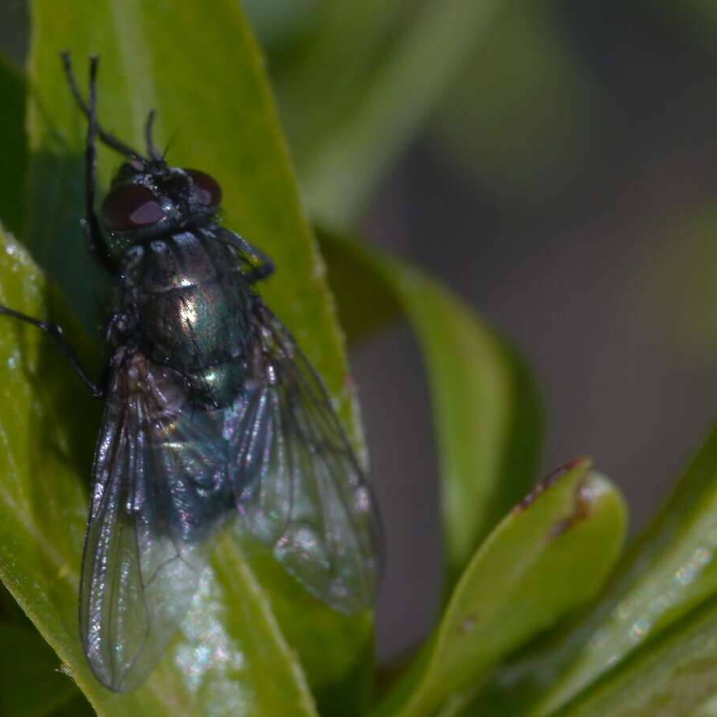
Along its longest axis, how long is the fly near <197, 416>? No need to be exact.
12 millimeters.

What depth does the camera see the fly near <197, 416> at?
A. 19 millimeters B. 40 millimeters
B.

